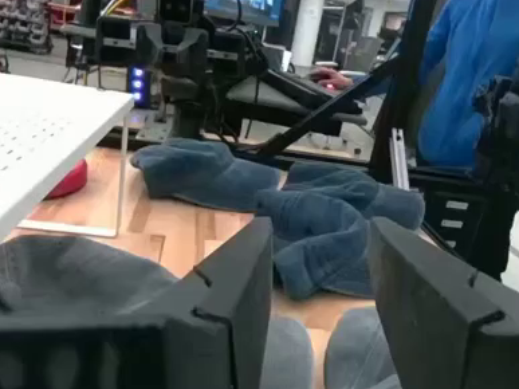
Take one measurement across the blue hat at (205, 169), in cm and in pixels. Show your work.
Actual size ≈ 7.8 cm
Opposite edges: (199, 204), (210, 142)
Size in the image = √((210 − 199)² + (204 − 142)²) = 63 px
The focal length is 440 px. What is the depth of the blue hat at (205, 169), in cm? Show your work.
Distance = focal length × actual size ÷ size in the image = 440 × 7.8 ÷ 63 = 54.5 cm
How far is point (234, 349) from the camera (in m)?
0.063
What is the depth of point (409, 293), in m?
0.079
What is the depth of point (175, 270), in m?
0.404
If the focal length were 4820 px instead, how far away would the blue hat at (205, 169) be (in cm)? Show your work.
Distance = focal length × actual size ÷ size in the image = 4820 × 7.8 ÷ 63 = 596.8 cm
